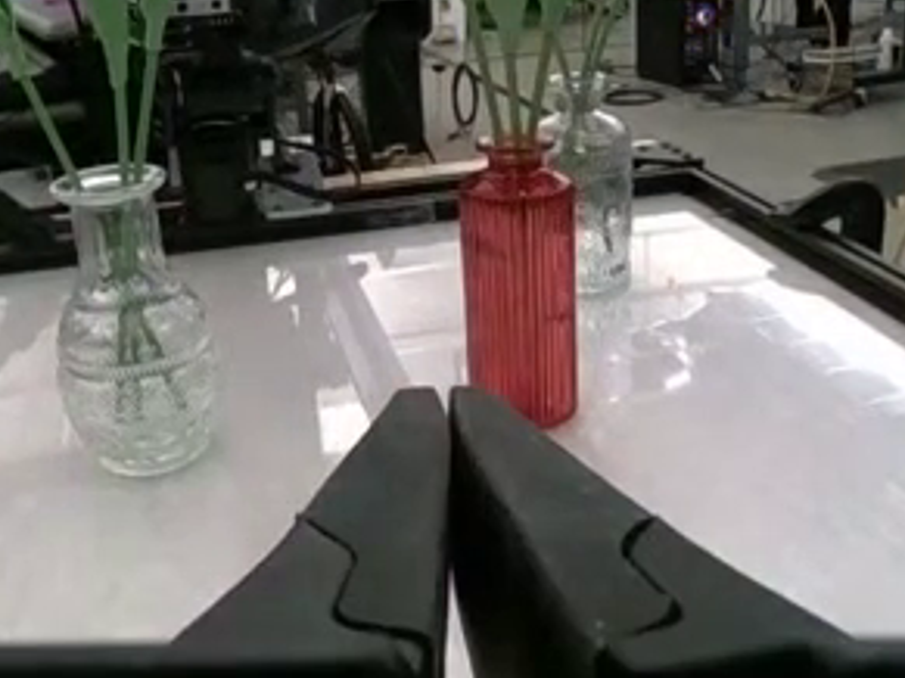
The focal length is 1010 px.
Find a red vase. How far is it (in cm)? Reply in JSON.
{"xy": [517, 284], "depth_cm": 44.7}
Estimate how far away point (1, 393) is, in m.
0.557
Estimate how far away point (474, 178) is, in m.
0.452
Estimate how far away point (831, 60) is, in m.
4.545
